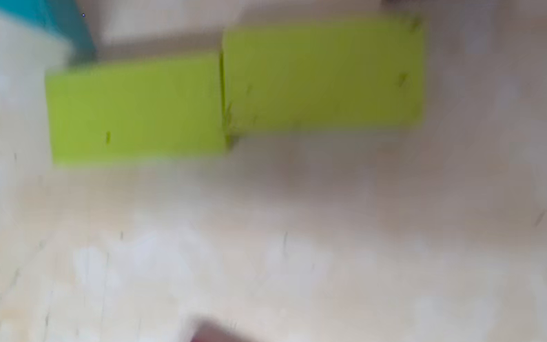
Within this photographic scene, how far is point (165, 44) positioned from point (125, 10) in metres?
0.019

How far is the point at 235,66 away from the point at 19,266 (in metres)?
0.109

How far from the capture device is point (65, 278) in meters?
0.166

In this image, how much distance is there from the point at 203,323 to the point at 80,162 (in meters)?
0.070

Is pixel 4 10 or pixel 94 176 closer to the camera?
pixel 4 10

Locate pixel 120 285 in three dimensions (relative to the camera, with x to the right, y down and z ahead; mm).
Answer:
(-59, 40, 166)

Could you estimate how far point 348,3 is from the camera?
16.4 cm

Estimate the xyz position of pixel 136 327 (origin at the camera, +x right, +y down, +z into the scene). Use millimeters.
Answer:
(-53, 56, 166)

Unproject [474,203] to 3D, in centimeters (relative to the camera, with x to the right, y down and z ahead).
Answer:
(6.5, 1.1, 16.6)

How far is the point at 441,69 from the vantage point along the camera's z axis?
165 millimetres

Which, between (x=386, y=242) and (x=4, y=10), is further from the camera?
(x=386, y=242)

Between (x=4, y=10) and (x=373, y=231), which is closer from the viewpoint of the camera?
(x=4, y=10)

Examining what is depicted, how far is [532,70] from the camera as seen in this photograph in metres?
0.165

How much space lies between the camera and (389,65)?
150mm

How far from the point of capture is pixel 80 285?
0.545 ft

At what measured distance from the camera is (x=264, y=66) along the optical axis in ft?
0.492

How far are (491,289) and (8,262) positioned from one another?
0.577ft

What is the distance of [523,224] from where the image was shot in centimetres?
16.7

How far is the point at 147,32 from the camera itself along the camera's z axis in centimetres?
16.4

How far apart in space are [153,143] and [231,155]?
0.029m

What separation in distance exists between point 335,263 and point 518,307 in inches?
2.42
